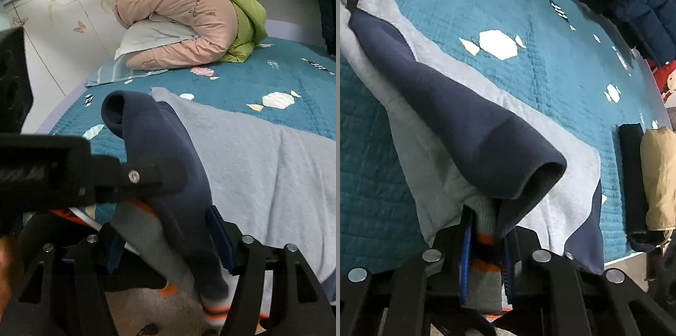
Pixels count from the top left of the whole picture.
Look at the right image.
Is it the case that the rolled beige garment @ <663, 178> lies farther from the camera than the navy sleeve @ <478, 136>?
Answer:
Yes.
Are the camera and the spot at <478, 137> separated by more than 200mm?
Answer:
No.
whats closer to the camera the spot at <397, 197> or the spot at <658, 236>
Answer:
The spot at <397, 197> is closest.
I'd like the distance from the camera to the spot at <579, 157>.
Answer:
Maybe 380mm.
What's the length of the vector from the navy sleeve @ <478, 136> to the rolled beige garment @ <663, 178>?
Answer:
Roughly 535mm in a straight line.
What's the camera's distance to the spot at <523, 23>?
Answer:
Around 469mm.
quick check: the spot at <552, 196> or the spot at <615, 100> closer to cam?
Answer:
The spot at <552, 196> is closer.
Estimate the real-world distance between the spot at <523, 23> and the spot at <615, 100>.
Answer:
About 423mm.
